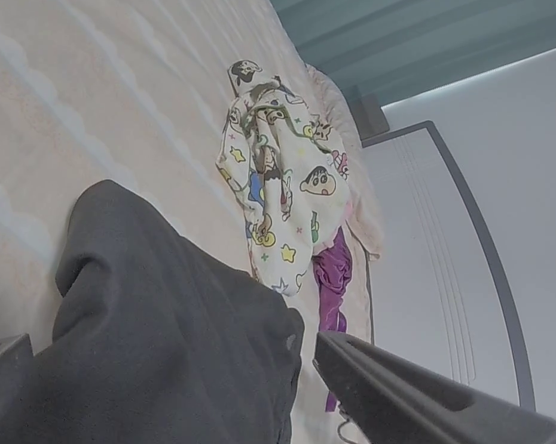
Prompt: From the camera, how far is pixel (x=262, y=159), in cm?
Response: 37.0

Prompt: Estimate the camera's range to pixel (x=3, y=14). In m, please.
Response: 0.110

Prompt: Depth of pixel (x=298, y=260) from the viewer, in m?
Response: 0.377

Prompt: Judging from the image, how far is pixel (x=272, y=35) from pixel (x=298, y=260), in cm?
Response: 71.5

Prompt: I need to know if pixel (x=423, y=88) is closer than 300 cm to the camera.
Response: yes

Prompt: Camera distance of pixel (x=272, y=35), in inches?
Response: 31.8

